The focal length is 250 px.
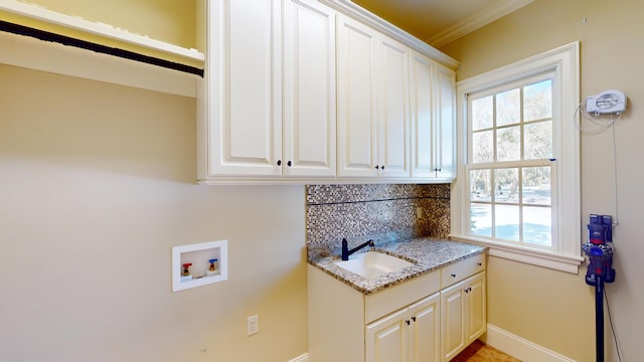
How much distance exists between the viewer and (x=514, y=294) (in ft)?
6.53

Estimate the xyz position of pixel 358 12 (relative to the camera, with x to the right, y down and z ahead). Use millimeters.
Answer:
(233, -1071, 1603)

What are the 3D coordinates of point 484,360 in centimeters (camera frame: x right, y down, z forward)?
(126, 140, 196)

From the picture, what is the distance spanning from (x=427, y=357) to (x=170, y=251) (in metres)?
1.69

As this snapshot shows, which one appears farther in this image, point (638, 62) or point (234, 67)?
point (638, 62)

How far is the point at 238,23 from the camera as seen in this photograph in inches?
47.8

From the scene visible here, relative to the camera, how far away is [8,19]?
82 centimetres

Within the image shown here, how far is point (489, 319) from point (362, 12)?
8.49 ft

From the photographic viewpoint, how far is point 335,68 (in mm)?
1533

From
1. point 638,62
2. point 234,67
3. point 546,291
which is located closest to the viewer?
point 234,67

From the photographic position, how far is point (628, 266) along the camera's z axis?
1502 mm

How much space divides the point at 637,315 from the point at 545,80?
1.58 m

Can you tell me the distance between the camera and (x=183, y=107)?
1378 mm

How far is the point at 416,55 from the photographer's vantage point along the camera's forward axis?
1971mm

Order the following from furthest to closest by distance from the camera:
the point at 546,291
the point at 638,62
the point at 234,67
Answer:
the point at 546,291
the point at 638,62
the point at 234,67

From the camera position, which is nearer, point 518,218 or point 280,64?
point 280,64

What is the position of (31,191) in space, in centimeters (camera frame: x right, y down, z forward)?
(-122, 4, 106)

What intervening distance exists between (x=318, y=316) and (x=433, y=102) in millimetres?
1884

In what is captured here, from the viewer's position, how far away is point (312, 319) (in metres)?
1.77

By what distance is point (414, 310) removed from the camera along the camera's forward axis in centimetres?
155

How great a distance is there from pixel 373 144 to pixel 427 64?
0.94m

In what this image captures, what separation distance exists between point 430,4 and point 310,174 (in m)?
1.70
